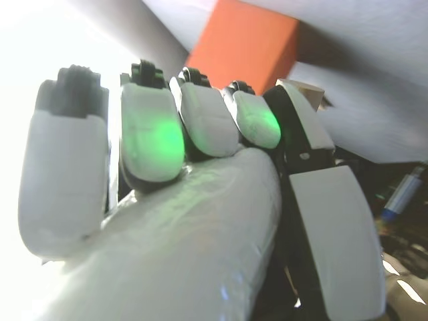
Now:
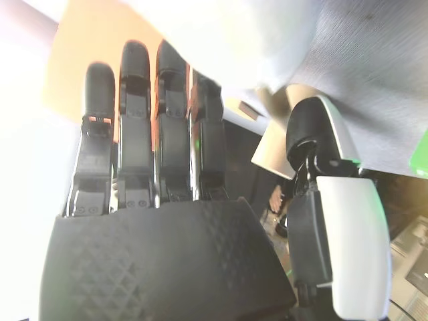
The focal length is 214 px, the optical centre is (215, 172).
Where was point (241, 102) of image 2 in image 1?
[306, 90]
